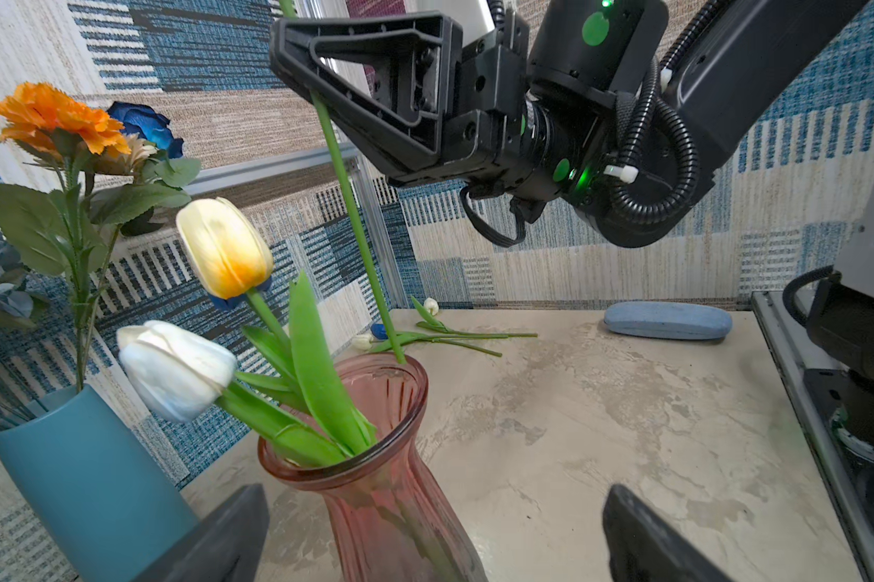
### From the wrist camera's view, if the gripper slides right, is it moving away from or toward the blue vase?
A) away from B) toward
A) away from

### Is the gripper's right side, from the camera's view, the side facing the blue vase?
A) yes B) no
B) no

